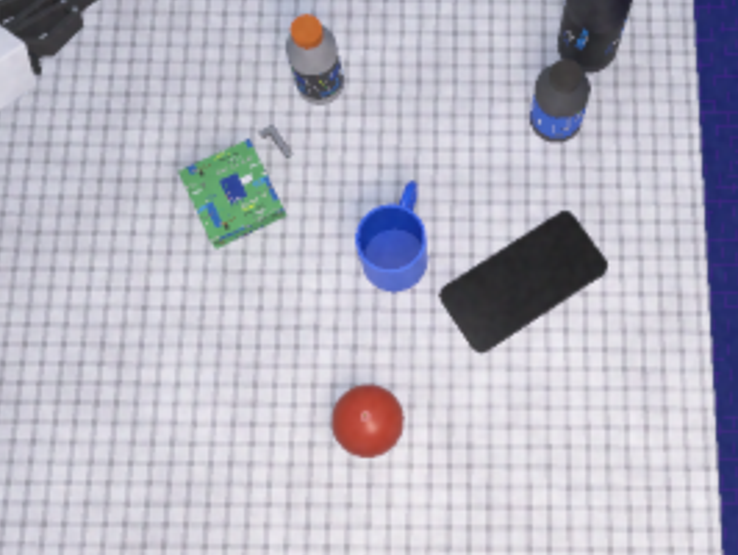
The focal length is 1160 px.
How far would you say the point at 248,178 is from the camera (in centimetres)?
115.9

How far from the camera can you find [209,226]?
1.149 meters

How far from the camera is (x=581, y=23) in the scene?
1.098 meters

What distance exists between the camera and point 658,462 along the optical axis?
109.1cm

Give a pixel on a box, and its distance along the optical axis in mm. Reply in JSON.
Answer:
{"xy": [231, 192], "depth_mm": 1157}

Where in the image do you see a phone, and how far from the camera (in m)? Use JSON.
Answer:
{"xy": [522, 281], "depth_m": 1.135}

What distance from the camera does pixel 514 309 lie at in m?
1.129

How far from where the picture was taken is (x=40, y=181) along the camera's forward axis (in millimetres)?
1204
